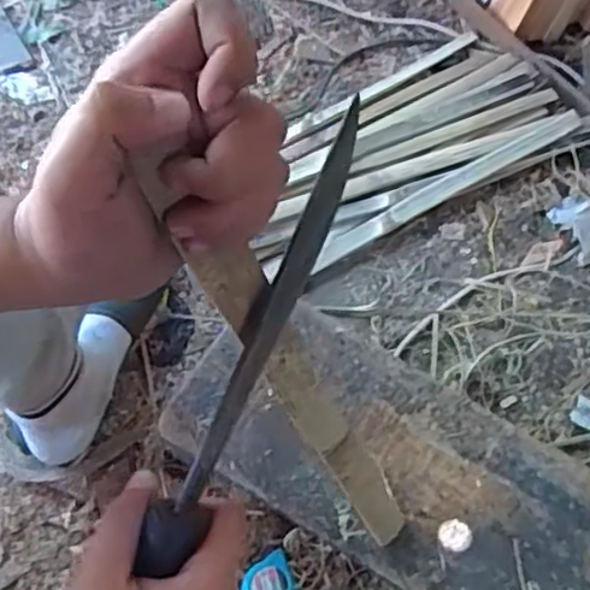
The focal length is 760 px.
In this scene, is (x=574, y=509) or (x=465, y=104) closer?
(x=574, y=509)

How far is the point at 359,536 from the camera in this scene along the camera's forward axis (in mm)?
695

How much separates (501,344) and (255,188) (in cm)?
65.1

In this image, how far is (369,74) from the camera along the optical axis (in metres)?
1.15

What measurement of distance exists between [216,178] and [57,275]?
0.247 ft

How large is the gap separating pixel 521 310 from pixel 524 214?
0.16 m

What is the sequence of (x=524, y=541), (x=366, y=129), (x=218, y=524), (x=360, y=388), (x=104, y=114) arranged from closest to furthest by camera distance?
(x=104, y=114), (x=218, y=524), (x=524, y=541), (x=360, y=388), (x=366, y=129)

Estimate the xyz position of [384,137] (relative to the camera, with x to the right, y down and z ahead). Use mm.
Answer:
(124, -215, 1036)

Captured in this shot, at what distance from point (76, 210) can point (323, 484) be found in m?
0.51

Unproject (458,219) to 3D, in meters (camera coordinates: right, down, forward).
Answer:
(0.219, -0.101, 1.003)

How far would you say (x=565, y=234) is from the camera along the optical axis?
38.66 inches

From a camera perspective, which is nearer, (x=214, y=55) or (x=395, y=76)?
(x=214, y=55)

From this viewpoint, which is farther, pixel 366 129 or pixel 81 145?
pixel 366 129

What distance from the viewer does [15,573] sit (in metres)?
0.81

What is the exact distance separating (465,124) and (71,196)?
0.86m

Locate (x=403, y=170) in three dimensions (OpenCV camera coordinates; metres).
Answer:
(0.146, -0.166, 1.004)

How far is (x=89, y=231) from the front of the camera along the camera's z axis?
27.9 cm

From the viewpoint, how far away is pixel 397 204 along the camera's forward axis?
980 millimetres

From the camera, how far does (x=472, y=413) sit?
0.75 metres

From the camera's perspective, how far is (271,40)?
1181mm

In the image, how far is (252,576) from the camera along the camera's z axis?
77.8cm

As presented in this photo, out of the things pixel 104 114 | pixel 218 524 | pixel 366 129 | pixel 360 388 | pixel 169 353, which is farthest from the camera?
pixel 366 129

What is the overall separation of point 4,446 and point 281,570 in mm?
339
